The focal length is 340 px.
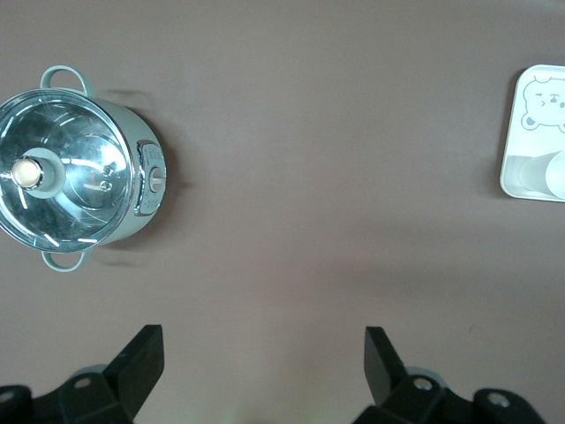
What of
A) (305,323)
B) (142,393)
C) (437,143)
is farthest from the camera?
(305,323)

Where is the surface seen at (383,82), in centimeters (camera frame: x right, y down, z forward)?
(17.0, -23.0, 58.9)

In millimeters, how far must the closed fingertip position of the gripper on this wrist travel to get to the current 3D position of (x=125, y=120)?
477

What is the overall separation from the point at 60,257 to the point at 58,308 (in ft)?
0.35

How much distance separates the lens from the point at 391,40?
580 mm

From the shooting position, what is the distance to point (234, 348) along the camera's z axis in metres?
0.67

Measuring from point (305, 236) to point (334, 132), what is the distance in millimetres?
192

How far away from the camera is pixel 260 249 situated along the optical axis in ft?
2.09

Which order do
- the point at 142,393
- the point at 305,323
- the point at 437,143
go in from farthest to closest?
1. the point at 305,323
2. the point at 437,143
3. the point at 142,393

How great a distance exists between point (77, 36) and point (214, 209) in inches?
15.52

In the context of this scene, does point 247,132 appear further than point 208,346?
No

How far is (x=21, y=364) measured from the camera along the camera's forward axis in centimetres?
69.5

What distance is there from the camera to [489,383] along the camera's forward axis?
64.4 centimetres

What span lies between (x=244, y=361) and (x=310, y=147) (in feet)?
1.41

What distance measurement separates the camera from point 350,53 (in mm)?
586

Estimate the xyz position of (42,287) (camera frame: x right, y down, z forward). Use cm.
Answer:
(-48.1, 14.2, 67.2)

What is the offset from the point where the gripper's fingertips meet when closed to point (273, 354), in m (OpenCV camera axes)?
(-0.013, 0.207, 0.497)

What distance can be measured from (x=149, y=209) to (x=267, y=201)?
7.98 inches

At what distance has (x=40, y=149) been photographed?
18.33 inches

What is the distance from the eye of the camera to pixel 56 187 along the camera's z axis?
477mm

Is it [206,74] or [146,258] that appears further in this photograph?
[146,258]

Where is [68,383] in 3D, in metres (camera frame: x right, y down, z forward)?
(-0.068, 0.053, 0.106)

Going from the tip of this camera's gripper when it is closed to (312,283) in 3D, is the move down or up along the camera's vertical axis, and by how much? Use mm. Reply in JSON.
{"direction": "down", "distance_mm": 63}

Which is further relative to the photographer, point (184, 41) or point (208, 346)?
point (208, 346)

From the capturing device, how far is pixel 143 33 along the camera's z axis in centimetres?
60.2

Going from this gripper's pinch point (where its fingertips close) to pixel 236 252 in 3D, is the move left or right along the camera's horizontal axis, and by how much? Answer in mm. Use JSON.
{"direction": "left", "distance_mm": 82}

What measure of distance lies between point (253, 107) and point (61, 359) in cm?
63.2
